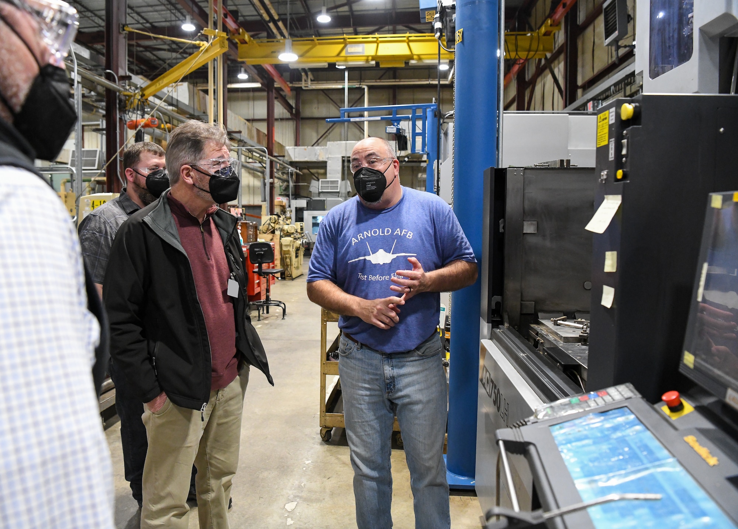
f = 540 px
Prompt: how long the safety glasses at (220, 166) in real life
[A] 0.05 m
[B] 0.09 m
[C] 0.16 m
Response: [C]

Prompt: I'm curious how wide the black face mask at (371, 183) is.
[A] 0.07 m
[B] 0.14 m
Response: [B]

